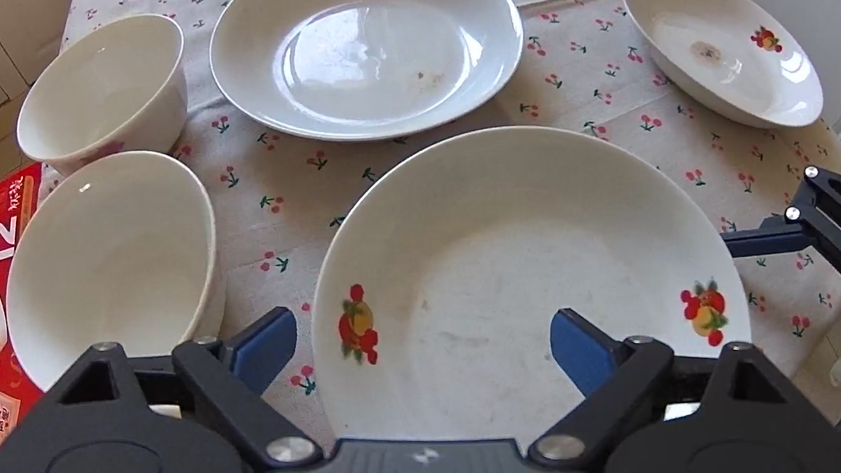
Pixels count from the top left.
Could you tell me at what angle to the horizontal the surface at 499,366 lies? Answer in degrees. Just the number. 5
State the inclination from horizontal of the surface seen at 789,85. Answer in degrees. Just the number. 45
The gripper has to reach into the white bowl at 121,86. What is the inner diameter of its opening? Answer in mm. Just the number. 102
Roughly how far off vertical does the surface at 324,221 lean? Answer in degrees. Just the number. 90
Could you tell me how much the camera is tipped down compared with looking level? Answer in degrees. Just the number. 63
